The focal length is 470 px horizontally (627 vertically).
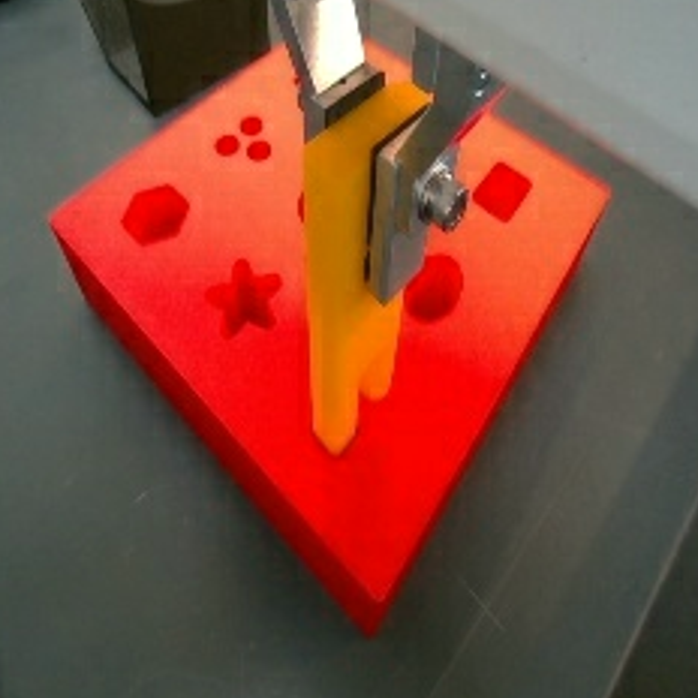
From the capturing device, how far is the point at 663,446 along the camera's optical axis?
25.8cm

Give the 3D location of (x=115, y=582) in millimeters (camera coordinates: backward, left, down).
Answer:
(-215, 108, 81)

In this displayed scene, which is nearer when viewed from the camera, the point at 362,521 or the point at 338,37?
the point at 338,37

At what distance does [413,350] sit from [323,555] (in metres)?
0.080

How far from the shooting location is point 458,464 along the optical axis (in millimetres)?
196

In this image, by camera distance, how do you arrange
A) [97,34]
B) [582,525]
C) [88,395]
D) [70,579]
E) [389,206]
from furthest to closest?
[97,34], [88,395], [582,525], [70,579], [389,206]

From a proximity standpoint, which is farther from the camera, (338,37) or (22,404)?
(22,404)

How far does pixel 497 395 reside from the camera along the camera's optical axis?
0.211 m

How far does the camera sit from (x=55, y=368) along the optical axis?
0.265 meters

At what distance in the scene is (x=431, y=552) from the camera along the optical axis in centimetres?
22.8

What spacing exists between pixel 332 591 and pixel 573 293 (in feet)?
0.686

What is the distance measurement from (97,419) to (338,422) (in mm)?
150

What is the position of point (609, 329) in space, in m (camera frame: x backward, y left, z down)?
(-0.293, -0.161, -0.009)

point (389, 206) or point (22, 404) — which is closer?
point (389, 206)

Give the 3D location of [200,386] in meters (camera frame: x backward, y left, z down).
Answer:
(-0.206, 0.066, 0.012)

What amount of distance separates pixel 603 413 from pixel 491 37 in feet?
0.782

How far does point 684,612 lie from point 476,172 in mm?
191

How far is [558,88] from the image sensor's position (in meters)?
0.067

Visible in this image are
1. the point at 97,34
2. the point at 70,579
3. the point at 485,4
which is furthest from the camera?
the point at 97,34

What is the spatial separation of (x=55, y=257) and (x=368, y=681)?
273 mm

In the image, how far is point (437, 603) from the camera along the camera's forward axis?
21.7cm

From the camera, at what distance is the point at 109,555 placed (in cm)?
22.0

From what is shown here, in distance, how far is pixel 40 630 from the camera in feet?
0.670
